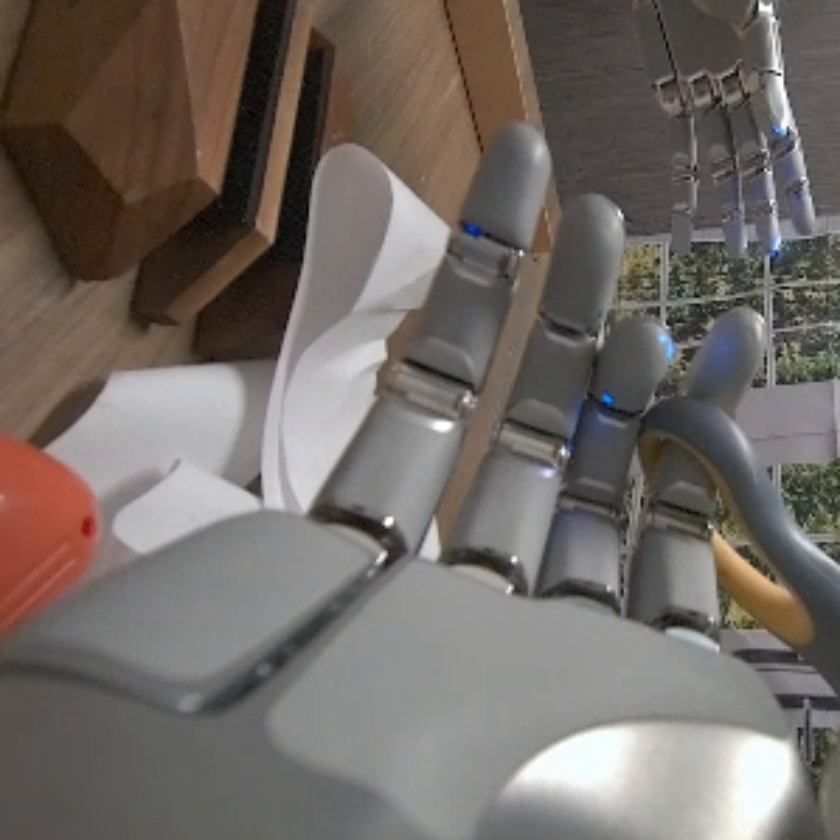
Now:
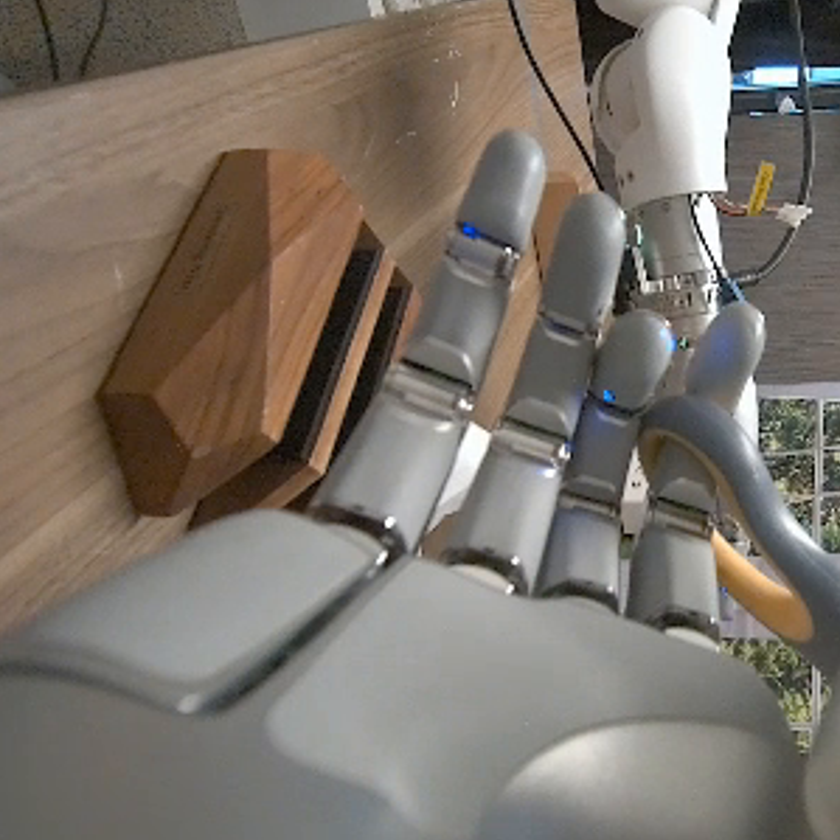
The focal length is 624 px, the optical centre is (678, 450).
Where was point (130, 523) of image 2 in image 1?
[67, 287]
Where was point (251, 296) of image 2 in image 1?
[155, 15]
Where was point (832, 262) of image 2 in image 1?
hidden
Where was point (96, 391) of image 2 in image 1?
out of view
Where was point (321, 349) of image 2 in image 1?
[246, 107]
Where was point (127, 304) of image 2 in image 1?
[5, 23]
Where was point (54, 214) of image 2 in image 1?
out of view
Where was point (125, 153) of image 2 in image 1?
out of view
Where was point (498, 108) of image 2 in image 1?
out of view
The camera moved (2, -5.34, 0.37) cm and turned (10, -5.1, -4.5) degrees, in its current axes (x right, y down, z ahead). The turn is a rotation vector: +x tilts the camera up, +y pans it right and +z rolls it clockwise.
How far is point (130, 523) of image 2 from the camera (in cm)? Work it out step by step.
Same point in image 1: (67, 287)
Lens distortion: small, but non-square pixels can throw off triangulation
Depth by eye: about 23.8 cm
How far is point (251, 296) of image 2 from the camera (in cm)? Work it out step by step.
Same point in image 1: (155, 15)
Lens distortion: small, but non-square pixels can throw off triangulation
Depth by eye: about 24.2 cm
